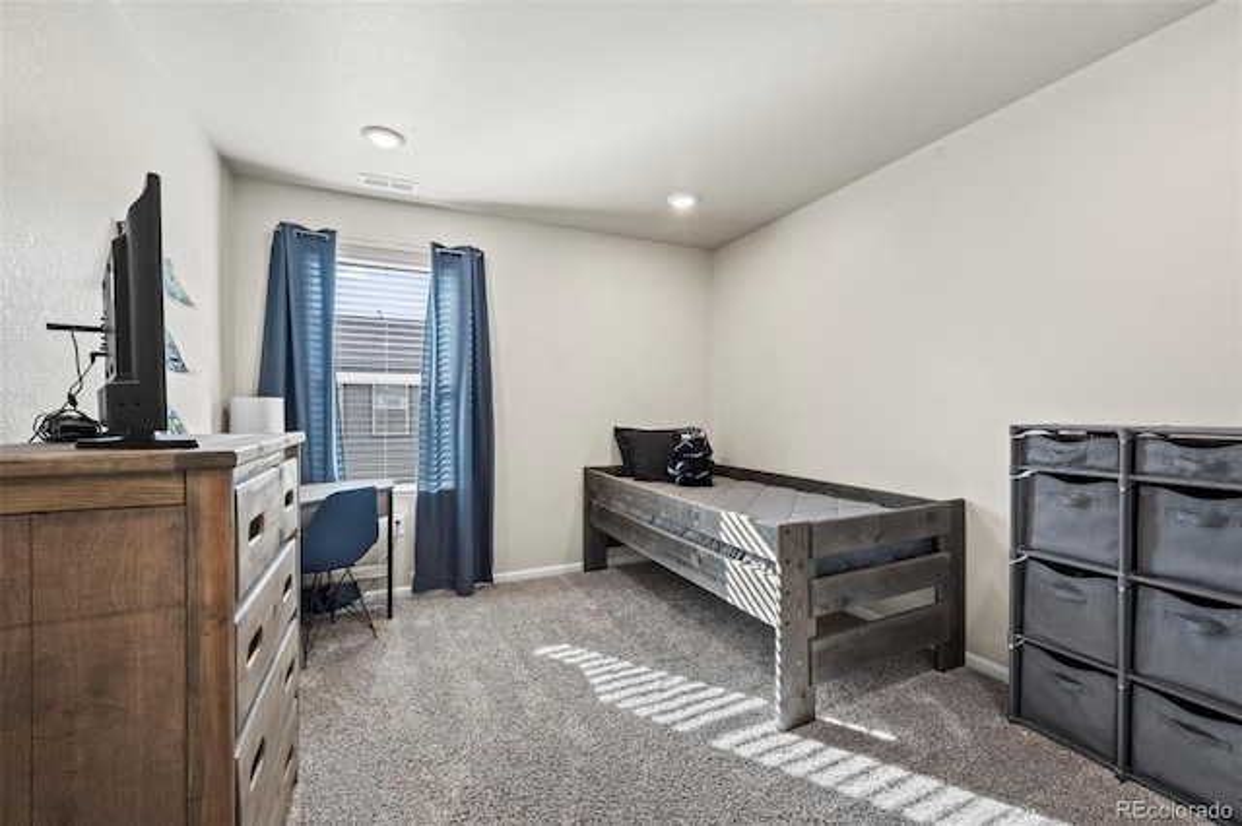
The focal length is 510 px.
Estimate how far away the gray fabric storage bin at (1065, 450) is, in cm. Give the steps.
Opposite edges: (1023, 449), (1118, 454)
True size: about 33.8 cm
Apparent size = sqrt((1118 - 1023)^2 + (454 - 449)^2) = 95 px
Distance from the camera = focal length * true size / apparent size = 510 * 33.8 / 95 = 181.5 cm
